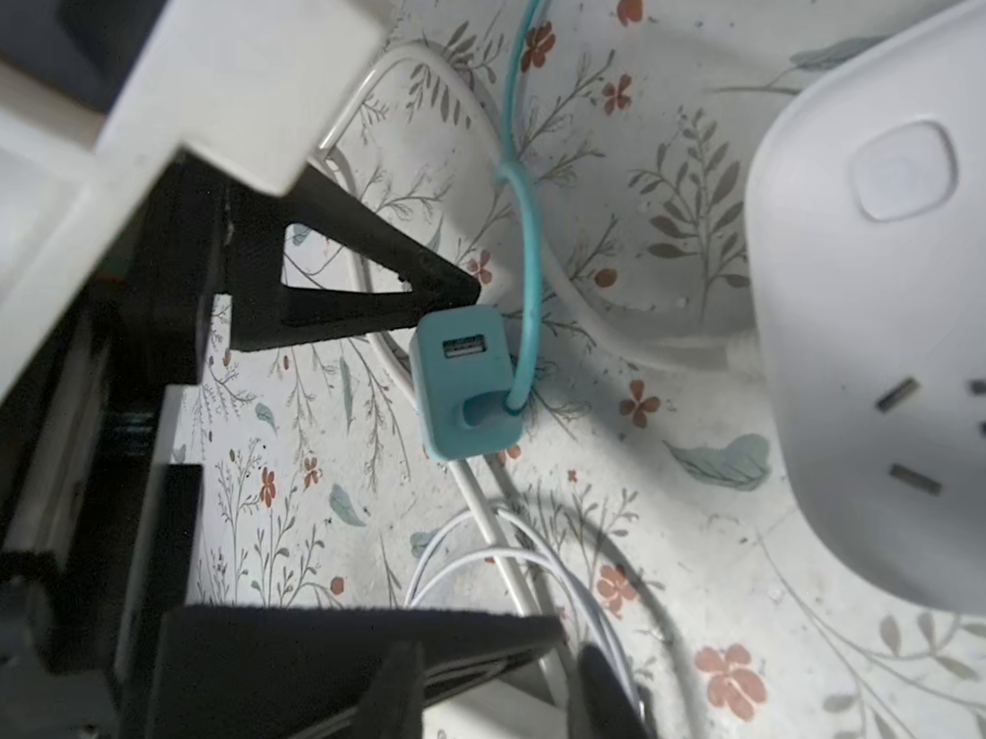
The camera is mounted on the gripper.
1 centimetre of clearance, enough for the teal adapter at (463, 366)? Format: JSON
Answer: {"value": false}
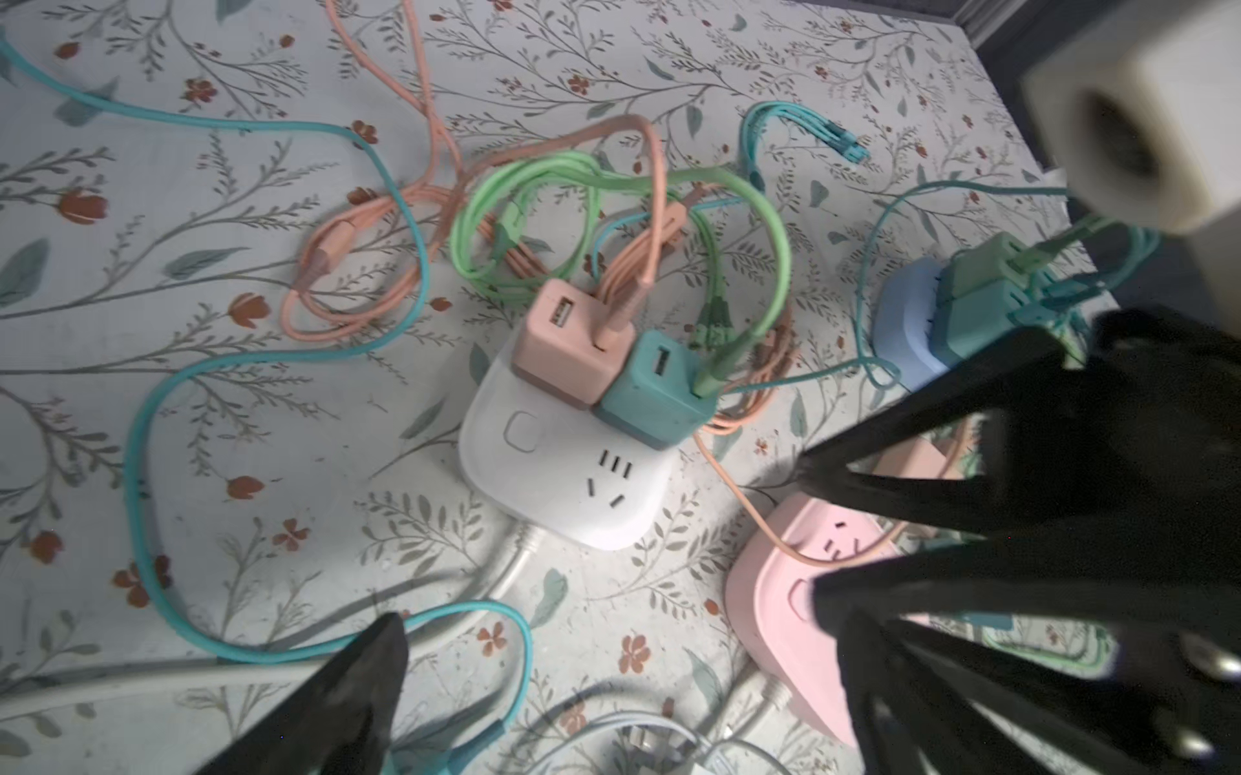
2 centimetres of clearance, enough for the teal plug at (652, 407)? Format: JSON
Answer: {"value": false}
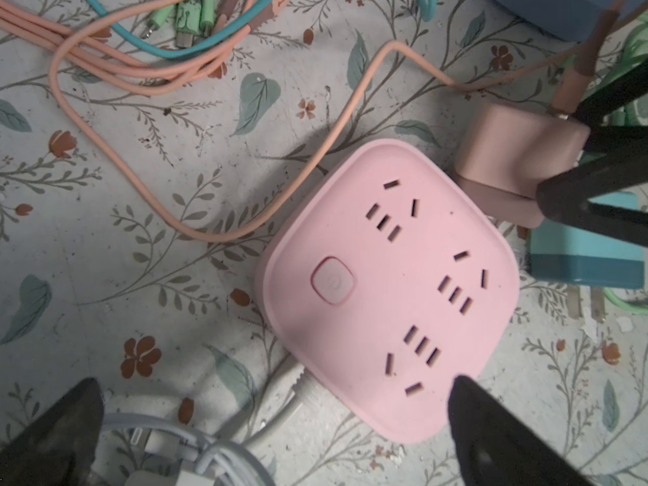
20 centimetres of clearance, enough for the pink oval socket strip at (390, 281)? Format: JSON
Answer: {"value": true}
